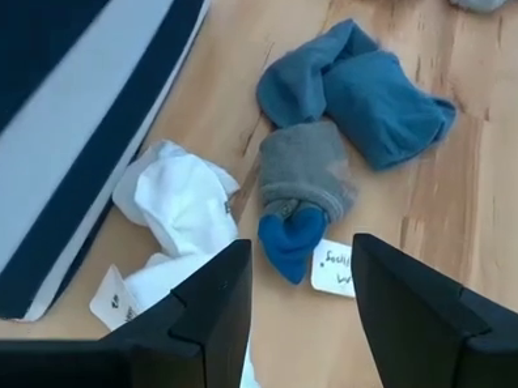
The fingertips will meet the cloth at column 339, row 77 after a gripper-frame move of 5 centimetres right, 2 centimetres up and 28 centimetres forward.
Measured from the fingertips, the white label at column 332, row 252 is 22 centimetres away.
Measured from the camera, the grey fabric at column 304, row 175 is 31 centimetres away.
